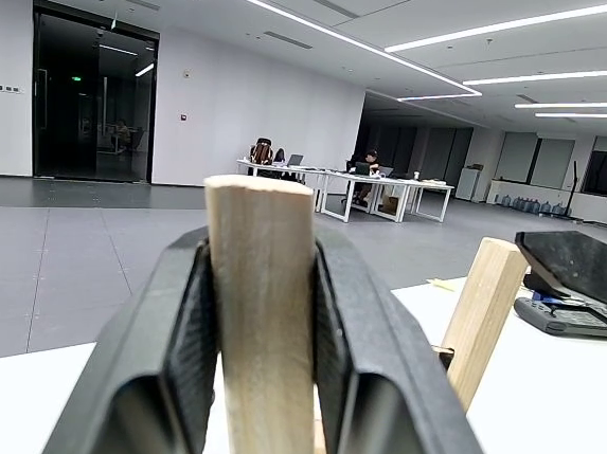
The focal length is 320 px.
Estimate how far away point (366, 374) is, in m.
0.058
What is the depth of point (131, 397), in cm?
5.8
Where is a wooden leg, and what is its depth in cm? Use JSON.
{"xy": [260, 217], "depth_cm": 7.2}
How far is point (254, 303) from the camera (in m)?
0.076
